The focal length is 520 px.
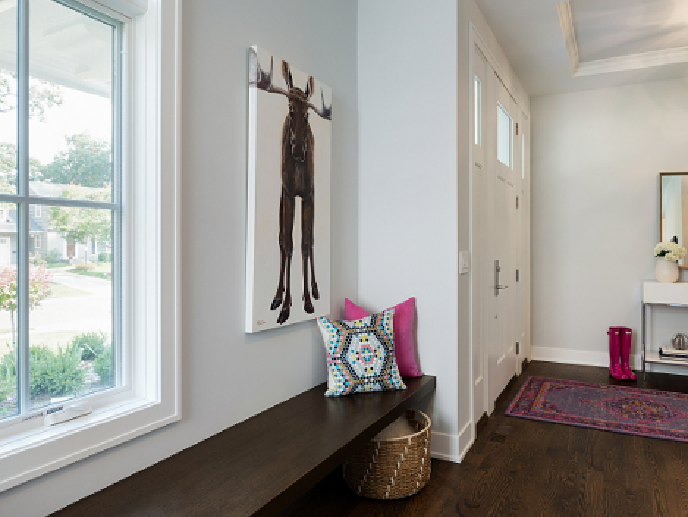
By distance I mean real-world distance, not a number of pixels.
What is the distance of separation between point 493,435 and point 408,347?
0.85 meters

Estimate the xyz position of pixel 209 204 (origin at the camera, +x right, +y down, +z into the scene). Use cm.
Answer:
(-48, -19, 188)

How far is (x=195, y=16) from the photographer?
1.81 m

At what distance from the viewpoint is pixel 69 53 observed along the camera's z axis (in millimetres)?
1517

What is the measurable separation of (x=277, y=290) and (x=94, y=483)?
0.96 m

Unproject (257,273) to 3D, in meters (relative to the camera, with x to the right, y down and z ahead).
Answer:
(-0.34, 0.06, 2.09)

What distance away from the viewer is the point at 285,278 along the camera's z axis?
226 cm

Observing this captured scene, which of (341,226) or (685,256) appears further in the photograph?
(685,256)

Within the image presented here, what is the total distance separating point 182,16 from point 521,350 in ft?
12.5

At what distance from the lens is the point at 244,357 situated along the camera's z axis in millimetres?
2086

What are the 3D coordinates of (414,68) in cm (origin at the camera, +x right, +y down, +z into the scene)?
(37, -100, 269)

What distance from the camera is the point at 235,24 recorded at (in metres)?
1.99

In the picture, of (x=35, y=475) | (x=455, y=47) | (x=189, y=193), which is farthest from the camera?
(x=455, y=47)

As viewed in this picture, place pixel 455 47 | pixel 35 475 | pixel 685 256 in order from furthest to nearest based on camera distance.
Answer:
pixel 685 256, pixel 455 47, pixel 35 475

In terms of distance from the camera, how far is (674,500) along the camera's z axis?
7.42ft

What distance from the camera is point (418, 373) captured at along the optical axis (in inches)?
106

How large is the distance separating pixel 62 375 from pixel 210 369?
506mm

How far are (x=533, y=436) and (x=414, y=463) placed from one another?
3.56 feet

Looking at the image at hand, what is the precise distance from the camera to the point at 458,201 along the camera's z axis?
260 cm

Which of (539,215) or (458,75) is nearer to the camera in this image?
(458,75)

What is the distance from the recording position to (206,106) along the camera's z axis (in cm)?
186

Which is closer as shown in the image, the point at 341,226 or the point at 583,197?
the point at 341,226

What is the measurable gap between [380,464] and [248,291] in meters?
0.92
